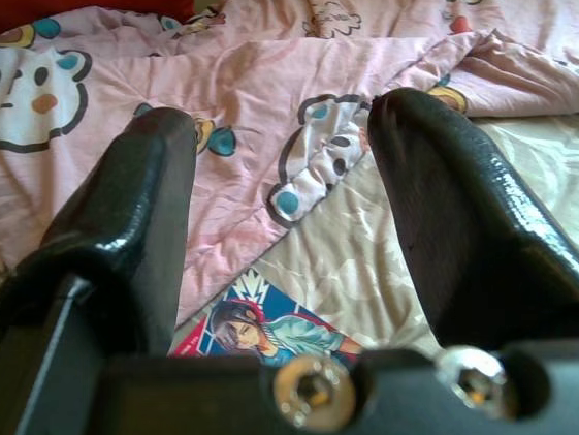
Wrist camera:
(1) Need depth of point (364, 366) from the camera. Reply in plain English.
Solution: The distance between the lens and point (364, 366) is 2.0 inches.
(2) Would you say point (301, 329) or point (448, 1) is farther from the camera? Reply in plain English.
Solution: Of point (301, 329) and point (448, 1), the camera is farther from point (448, 1).
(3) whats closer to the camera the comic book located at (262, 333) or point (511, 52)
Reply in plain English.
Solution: Comparing the comic book located at (262, 333) with point (511, 52), the nearer to the camera is the comic book located at (262, 333).
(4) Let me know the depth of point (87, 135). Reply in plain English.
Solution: From the lens, point (87, 135) is about 17.9 inches away.
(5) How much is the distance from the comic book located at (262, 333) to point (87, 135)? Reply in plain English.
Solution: The 3D distance between the comic book located at (262, 333) and point (87, 135) comes to 11.6 inches.
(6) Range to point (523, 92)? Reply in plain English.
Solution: The z-distance from the camera to point (523, 92) is 23.2 inches.
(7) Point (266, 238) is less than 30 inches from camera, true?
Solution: yes
